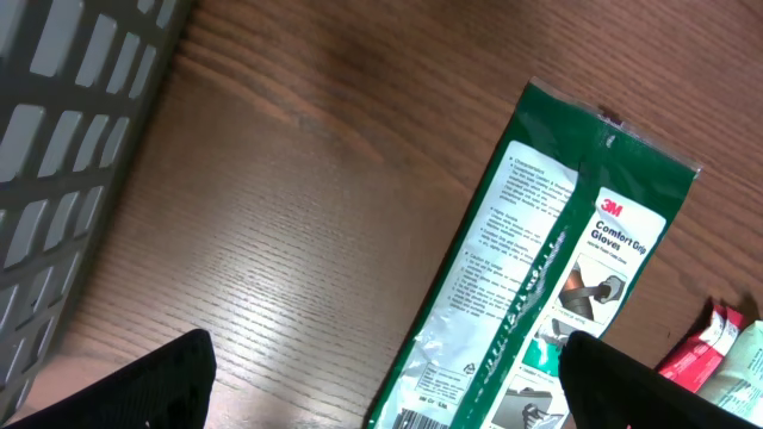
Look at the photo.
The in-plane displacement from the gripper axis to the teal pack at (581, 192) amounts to 13.1 cm right and 2.6 cm down.
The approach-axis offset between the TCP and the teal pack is 16.6 cm.
